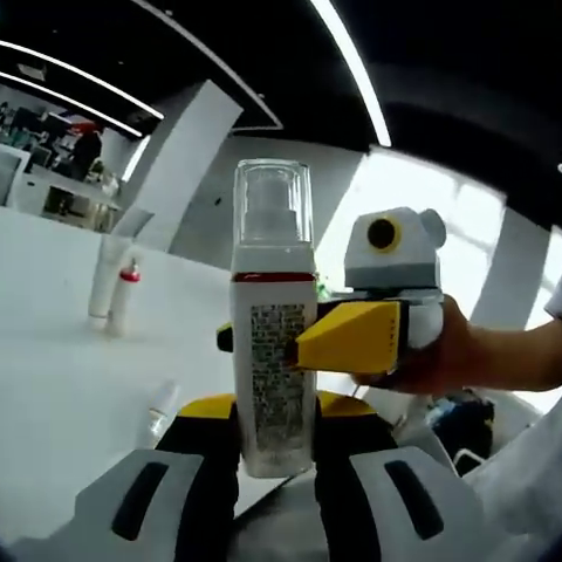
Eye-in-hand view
**Looking at this image, is the white slanted column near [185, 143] placed to the right or the left of the small red-collared bottle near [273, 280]? Format: JSON**
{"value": "left"}

**Is the width of the small red-collared bottle smaller than 5 centimetres? Format: JSON**
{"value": true}

**With respect to the white slanted column, where is the small red-collared bottle in depth from the camera: farther or closer? Format: JSON**
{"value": "closer"}

**The small red-collared bottle is the goal: which vertical direction on screen gets the white slanted column there? Format: JSON**
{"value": "down"}

